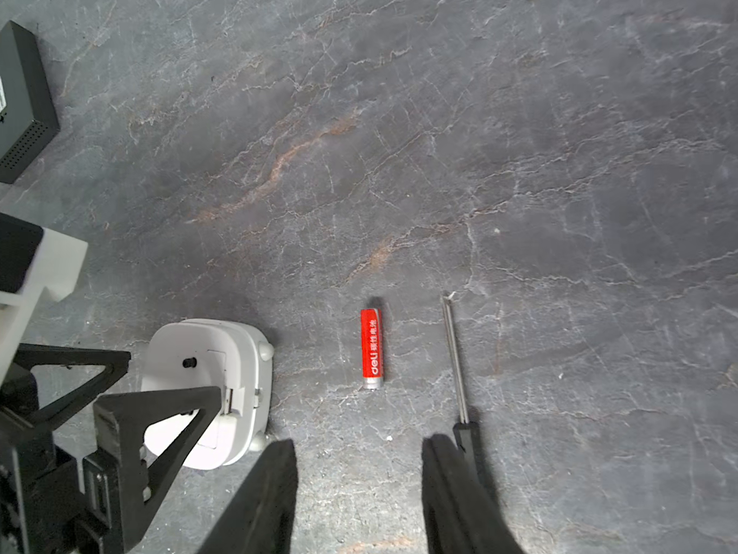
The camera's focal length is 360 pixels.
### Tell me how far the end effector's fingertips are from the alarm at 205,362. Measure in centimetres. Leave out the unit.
18.8

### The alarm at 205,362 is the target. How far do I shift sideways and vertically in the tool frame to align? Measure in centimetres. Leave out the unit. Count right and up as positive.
(-10.6, -8.2)

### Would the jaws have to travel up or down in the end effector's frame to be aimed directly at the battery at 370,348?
down

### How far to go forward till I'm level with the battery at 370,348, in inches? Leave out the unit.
4.9

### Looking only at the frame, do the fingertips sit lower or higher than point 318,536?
Higher.

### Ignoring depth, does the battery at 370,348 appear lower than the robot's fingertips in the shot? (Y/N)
N.

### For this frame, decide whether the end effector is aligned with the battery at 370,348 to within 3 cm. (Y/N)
N.

